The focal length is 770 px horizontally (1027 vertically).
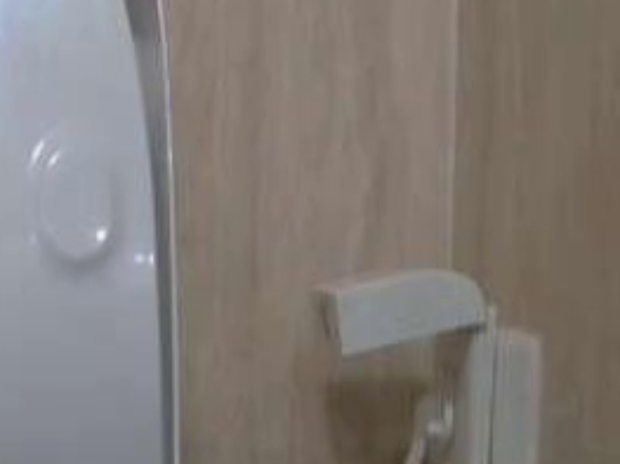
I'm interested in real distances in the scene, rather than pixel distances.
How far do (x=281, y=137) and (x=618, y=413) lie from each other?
309 mm

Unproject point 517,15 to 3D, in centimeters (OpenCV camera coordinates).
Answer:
(17.6, -14.0, 71.3)

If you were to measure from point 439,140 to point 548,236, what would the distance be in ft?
0.373

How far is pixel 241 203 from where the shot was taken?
0.668 metres

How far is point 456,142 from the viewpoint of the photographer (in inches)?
27.95

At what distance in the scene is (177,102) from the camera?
664 millimetres

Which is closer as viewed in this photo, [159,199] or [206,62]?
[159,199]

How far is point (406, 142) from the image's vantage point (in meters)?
0.699

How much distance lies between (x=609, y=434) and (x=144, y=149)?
1.312 feet

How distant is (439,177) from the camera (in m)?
0.700

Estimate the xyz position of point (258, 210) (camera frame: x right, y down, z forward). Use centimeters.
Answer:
(-4.7, -1.4, 67.0)

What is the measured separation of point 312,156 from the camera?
682 mm

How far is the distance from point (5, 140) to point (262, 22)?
0.407 metres

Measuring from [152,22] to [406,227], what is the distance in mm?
388

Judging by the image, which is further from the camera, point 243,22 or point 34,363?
point 243,22

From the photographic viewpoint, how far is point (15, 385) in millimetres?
276

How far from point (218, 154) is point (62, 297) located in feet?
1.271

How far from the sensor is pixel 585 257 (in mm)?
601

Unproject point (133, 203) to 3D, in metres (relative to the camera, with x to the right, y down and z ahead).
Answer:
(-0.072, -0.009, 0.303)

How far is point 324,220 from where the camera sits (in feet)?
2.230
